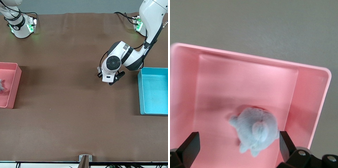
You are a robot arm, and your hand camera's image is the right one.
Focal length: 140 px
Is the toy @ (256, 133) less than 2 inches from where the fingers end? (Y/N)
N

